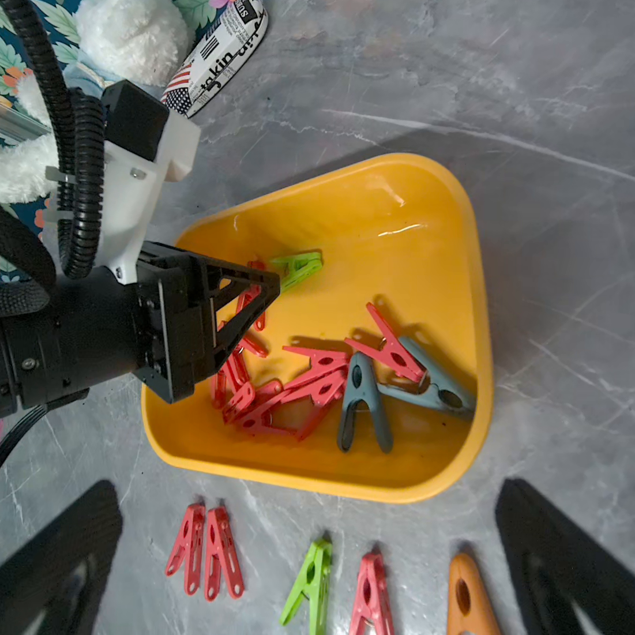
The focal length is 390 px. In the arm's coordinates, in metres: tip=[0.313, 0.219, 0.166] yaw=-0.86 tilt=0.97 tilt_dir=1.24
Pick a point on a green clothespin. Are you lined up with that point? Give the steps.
Green clothespin: at (310, 585)
Spot straight below the gripper: (428, 469)
Offset right in the picture ~ -0.098 m
Offset up in the picture ~ -0.071 m
Picture right, in the arm's axes = (cos(yaw), sin(yaw)) = (cos(-0.86), sin(-0.86)) = (0.652, -0.758)
Picture up, in the arm's axes = (-sin(yaw), cos(yaw)) = (0.758, 0.652)
Move = offset right * picture right + offset up * picture up = -0.098 * (0.652, -0.758) + (-0.071) * (0.758, 0.652) = (-0.118, 0.028) m
Goal = tip + move = (0.313, 0.219) + (-0.118, 0.028) = (0.195, 0.247) m
Length of the move = sqrt((-0.118)**2 + 0.028**2) = 0.121 m
Lined up (within 0.02 m)? 0.121 >= 0.02, so no
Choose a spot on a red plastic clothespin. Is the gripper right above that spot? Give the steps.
Red plastic clothespin: at (372, 600)
Spot straight below the gripper: (428, 469)
Offset right in the picture ~ -0.056 m
Offset up in the picture ~ -0.070 m
Picture right, in the arm's axes = (cos(yaw), sin(yaw)) = (cos(-0.86), sin(-0.86)) = (0.652, -0.758)
Picture up, in the arm's axes = (-sin(yaw), cos(yaw)) = (0.758, 0.652)
Move = offset right * picture right + offset up * picture up = -0.056 * (0.652, -0.758) + (-0.070) * (0.758, 0.652) = (-0.090, -0.003) m
Goal = tip + move = (0.313, 0.219) + (-0.090, -0.003) = (0.223, 0.216) m
Length of the move = sqrt((-0.090)**2 + (-0.003)**2) = 0.090 m
Lined up (within 0.02 m)? 0.090 >= 0.02, so no
